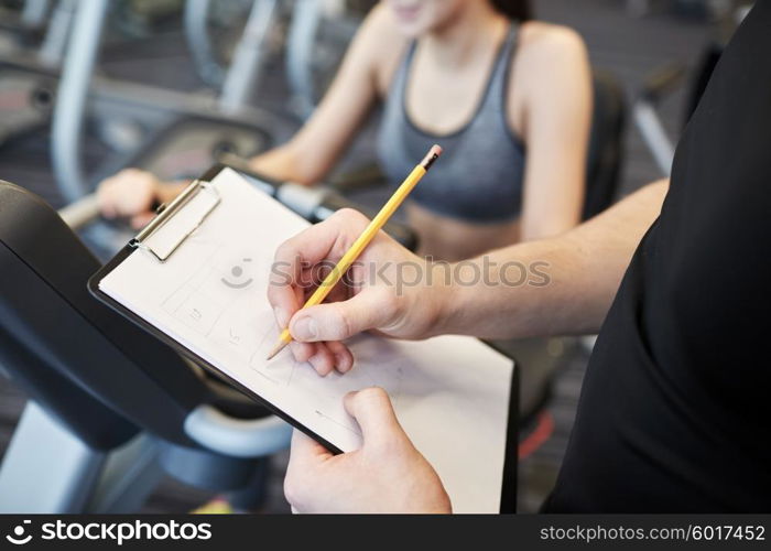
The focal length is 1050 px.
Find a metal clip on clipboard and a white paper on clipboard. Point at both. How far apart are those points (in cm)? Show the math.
Metal clip on clipboard: at (170, 215), depth ≈ 67.2 cm
White paper on clipboard: at (248, 331), depth ≈ 65.9 cm
Offset across the image ≈ 9.0 cm
Depth offset = 67.2 - 65.9 = 1.3 cm
Distance = sqrt(offset across the image^2 + depth offset^2) = sqrt(9.0^2 + 1.3^2) = 9.1 cm
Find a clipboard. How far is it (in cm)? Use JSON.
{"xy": [181, 238], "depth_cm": 66.9}
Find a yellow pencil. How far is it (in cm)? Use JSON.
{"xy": [362, 240], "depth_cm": 67.8}
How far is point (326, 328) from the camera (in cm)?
64.7
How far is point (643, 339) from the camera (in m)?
0.558
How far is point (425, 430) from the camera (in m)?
0.678
